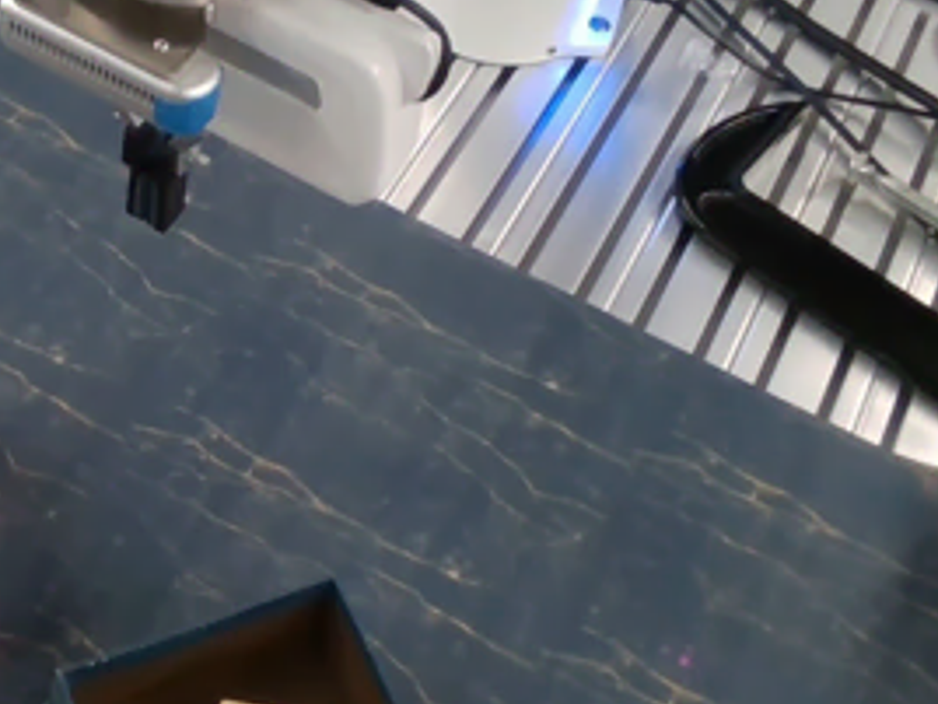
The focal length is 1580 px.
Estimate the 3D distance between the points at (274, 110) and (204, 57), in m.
0.032
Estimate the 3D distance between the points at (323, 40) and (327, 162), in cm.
5.4
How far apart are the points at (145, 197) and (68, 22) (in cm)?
9.6
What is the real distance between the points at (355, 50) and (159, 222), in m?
0.166
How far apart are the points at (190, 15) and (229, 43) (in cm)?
2.0
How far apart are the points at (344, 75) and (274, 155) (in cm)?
5.9
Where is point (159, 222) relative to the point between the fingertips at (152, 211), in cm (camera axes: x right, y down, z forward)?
0.4, 0.5, -1.3
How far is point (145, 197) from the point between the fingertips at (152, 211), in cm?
2.1
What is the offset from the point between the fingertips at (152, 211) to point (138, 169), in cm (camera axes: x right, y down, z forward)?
-0.4, -1.6, -3.1
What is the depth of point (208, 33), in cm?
56.2
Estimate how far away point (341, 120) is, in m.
0.551
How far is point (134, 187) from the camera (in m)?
0.663
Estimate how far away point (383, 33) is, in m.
0.533
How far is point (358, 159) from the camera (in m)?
0.560
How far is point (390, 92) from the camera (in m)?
0.539
